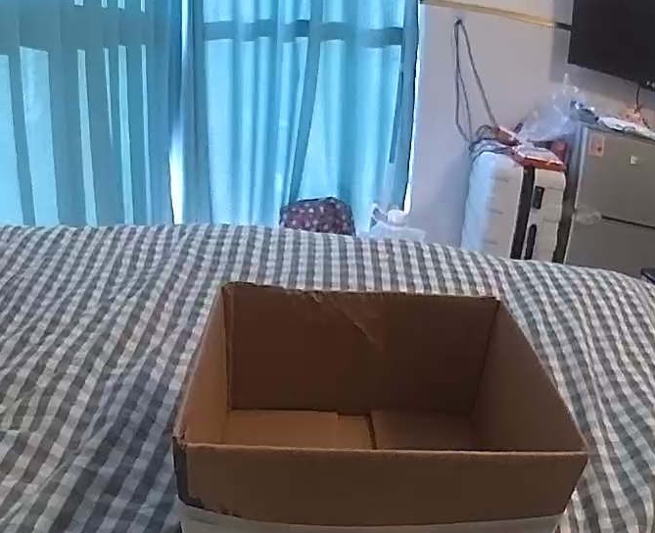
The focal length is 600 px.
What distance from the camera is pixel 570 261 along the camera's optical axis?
1985 mm

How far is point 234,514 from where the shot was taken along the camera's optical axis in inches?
10.99

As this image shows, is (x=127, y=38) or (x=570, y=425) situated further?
(x=127, y=38)

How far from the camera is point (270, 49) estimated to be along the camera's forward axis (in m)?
2.28

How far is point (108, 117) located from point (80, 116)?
6.78 inches

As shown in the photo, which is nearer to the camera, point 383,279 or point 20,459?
point 20,459

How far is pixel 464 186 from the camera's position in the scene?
233.1 centimetres

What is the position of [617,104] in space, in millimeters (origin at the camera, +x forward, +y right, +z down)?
(2138, 1156, -670)

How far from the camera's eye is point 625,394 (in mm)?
502

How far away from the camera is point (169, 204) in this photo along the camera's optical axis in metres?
2.33

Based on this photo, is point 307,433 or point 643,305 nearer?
point 307,433

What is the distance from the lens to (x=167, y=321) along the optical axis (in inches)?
21.96

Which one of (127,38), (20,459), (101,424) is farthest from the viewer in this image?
(127,38)

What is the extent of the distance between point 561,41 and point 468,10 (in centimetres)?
37.5

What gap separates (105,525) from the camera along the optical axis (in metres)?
0.33

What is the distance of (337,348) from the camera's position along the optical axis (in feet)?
1.49

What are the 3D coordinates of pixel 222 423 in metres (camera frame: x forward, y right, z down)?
(0.421, -0.075, 0.113)

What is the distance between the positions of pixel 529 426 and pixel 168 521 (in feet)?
0.78

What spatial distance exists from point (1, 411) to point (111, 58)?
1.43 m

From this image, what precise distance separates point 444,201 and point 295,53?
0.82m

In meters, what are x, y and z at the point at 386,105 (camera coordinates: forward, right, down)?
(2.364, 0.248, -0.647)

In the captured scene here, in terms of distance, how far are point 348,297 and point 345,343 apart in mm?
37

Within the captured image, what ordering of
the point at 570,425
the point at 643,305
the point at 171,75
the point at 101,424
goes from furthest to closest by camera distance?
the point at 171,75 → the point at 643,305 → the point at 101,424 → the point at 570,425
